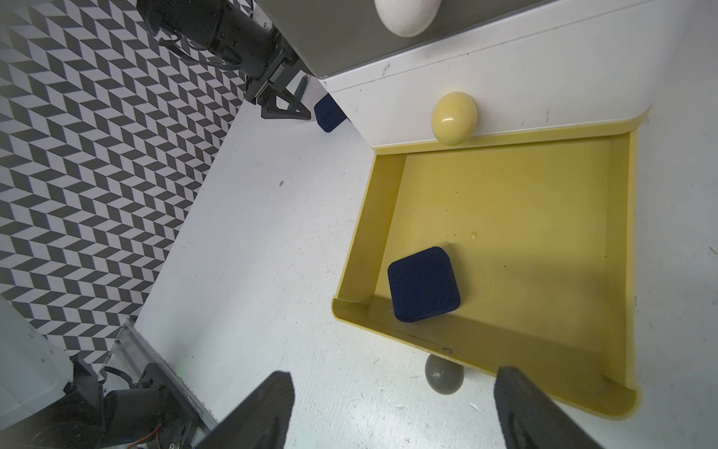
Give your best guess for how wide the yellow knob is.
The width across the yellow knob works out to 2.7 cm.

